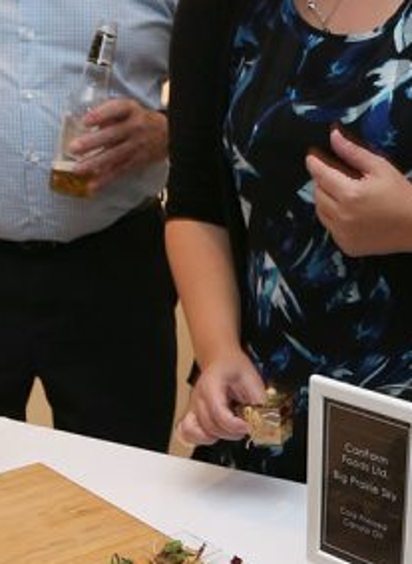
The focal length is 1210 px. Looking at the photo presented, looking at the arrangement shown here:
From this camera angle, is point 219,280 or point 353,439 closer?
point 353,439

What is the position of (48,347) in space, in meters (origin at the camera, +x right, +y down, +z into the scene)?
(-0.26, 0.11, 2.02)

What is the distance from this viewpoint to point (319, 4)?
1.41 meters

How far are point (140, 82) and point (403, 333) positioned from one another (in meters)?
0.84

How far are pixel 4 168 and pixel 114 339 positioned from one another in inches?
13.6

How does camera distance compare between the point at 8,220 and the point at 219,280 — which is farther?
the point at 8,220

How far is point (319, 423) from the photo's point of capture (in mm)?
1112

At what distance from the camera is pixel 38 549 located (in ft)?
4.02

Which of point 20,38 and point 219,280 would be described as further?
point 20,38

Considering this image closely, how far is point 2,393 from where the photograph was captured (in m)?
2.04

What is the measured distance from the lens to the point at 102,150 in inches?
69.3

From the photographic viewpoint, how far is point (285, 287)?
4.70ft

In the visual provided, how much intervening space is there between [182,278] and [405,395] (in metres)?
0.53

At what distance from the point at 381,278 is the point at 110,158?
574mm

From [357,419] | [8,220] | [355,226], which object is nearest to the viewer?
[357,419]

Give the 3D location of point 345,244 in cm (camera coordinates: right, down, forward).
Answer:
(15, -4, 129)

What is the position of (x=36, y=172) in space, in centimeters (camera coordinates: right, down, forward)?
(-27, -18, 195)

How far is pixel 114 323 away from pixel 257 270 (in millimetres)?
616

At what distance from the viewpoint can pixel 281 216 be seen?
4.68 feet

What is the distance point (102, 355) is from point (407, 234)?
893mm

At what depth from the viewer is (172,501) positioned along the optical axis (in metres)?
1.37

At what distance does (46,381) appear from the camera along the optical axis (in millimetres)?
2061

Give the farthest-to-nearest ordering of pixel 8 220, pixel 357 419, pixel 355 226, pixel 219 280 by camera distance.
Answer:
1. pixel 8 220
2. pixel 219 280
3. pixel 355 226
4. pixel 357 419
